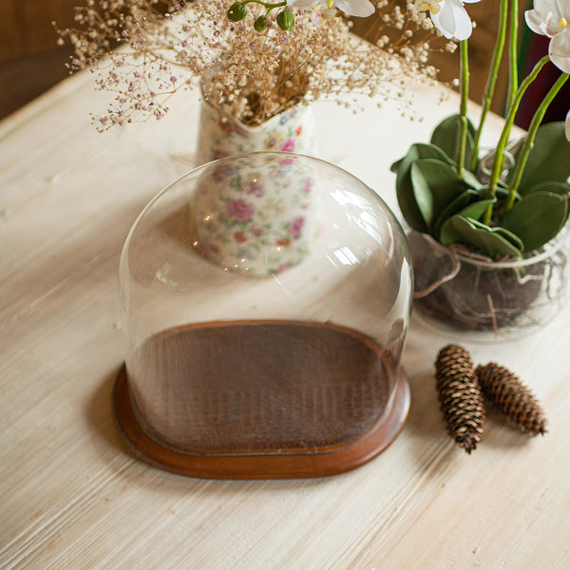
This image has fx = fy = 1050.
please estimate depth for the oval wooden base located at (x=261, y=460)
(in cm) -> Roughly 93.7cm from the viewpoint.
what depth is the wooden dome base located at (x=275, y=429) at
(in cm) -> It's roughly 94.1cm from the lens.
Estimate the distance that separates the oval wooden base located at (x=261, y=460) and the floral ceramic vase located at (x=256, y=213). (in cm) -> Close to 22.4cm.
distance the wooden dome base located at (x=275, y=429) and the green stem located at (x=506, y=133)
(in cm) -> Looks like 33.4cm.
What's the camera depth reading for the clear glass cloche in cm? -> Looks like 92.4cm.
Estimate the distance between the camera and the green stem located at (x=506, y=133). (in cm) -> 93.3cm or so.
